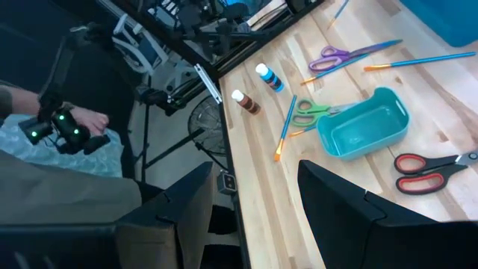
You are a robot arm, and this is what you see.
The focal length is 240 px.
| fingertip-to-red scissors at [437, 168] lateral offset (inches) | 12.7 right |
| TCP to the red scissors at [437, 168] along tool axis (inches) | 10.2 |
